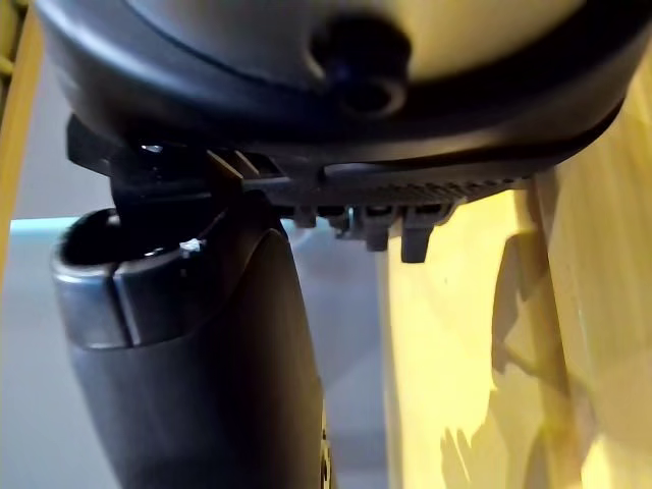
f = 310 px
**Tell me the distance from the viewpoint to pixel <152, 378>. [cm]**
4.8

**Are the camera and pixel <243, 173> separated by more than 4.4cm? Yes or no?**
Yes

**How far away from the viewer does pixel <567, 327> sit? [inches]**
3.4

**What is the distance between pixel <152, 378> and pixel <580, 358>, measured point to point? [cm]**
10.1

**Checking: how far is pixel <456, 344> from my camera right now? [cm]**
17.4

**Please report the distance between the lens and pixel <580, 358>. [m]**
0.083

